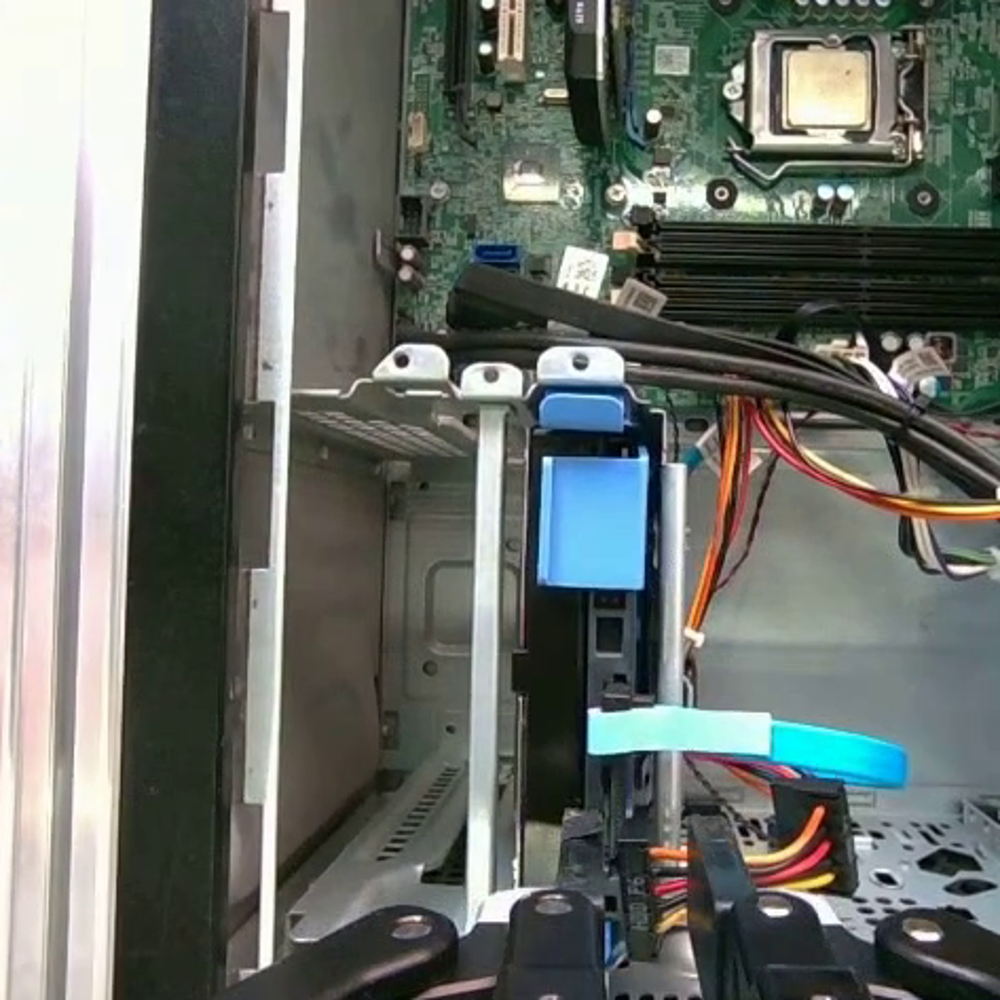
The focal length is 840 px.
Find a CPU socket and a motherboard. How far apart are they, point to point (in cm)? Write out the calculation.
CPU socket: at (817, 100), depth ≈ 30.4 cm
Motherboard: at (747, 159), depth ≈ 30.8 cm
Gap in the image plane ≈ 3.2 cm
Depth gap = 30.8 - 30.4 = 0.4 cm
Straight-line distance = √(gap in the image plane² + depth gap²) = √(3.2² + 0.4²) = 3.2 cm
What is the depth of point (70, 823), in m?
0.327
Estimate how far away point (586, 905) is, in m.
0.109
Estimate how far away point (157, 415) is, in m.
0.152
